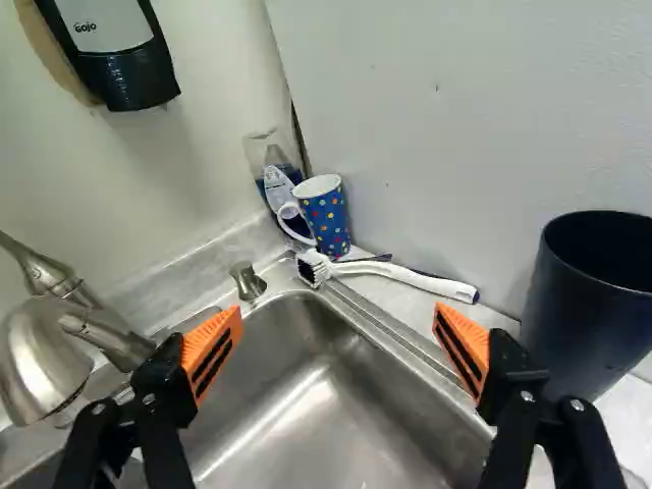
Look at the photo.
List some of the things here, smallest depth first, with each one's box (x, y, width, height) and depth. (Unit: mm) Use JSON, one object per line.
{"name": "black soap dispenser", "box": [35, 0, 145, 111], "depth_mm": 254}
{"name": "blue polka dot mug", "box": [277, 174, 73, 84], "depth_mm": 391}
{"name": "white dish brush", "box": [295, 249, 184, 55], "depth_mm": 399}
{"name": "metal faucet", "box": [229, 261, 38, 41], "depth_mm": 435}
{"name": "dish soap bottle", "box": [244, 128, 68, 109], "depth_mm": 435}
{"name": "stainless steel sink", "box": [182, 269, 309, 220], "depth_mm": 477}

